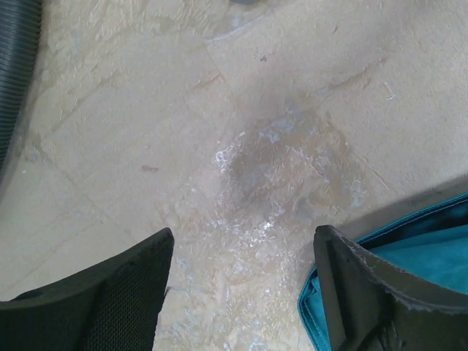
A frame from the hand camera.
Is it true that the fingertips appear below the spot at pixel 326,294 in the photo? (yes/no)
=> No.
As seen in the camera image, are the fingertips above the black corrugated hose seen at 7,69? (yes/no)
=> No.
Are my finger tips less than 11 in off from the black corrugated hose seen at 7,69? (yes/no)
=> Yes.
